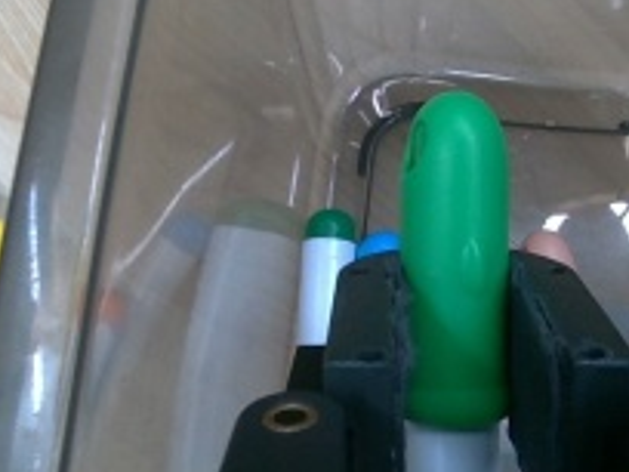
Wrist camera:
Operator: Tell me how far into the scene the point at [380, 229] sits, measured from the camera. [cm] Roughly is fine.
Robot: 20
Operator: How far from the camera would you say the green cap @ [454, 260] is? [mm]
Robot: 94
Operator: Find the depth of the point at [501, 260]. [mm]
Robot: 97
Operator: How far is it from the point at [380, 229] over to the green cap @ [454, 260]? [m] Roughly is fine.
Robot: 0.11
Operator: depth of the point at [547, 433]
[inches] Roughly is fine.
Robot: 3
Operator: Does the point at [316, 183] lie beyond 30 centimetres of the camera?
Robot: nope
